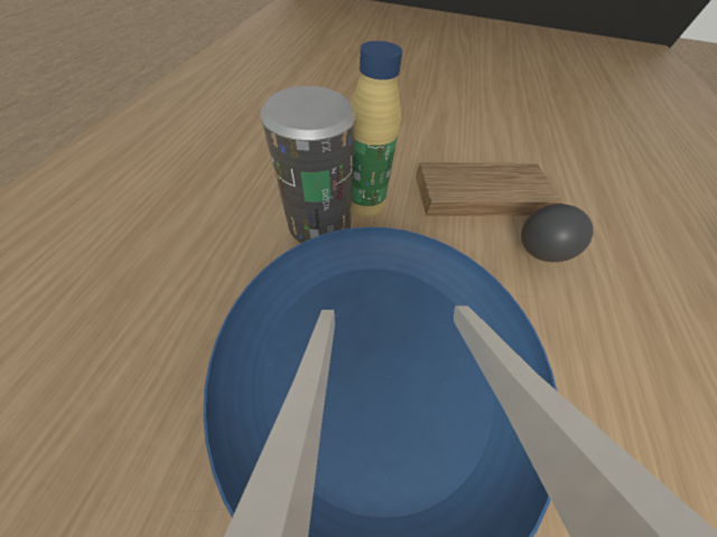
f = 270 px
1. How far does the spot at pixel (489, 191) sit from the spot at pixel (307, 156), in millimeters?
216 mm
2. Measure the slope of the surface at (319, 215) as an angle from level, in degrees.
90°
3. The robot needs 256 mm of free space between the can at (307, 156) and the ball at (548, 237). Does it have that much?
No
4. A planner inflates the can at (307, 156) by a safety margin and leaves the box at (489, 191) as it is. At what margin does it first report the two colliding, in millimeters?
86 mm
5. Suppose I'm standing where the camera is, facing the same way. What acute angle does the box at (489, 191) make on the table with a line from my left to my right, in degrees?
4°
